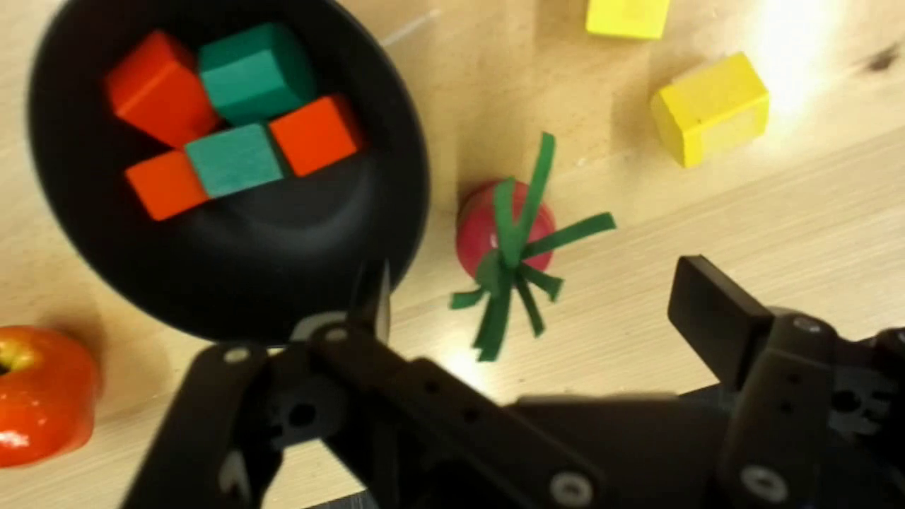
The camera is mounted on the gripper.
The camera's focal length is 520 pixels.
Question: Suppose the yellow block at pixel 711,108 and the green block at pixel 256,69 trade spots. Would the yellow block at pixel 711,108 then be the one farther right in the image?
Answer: No.

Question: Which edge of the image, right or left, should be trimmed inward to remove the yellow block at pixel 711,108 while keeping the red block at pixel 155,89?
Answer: Right.

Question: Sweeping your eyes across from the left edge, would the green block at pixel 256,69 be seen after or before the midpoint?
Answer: Before.

